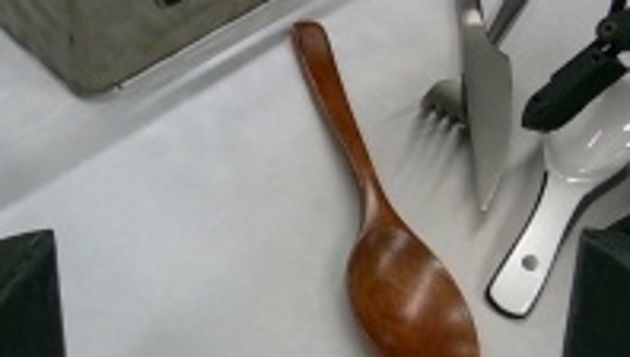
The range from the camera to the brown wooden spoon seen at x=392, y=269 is 236 millimeters.
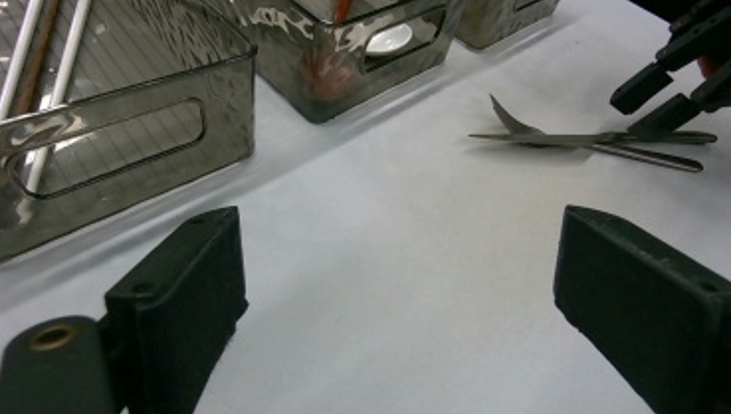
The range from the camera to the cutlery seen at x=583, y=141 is 336 millimeters.
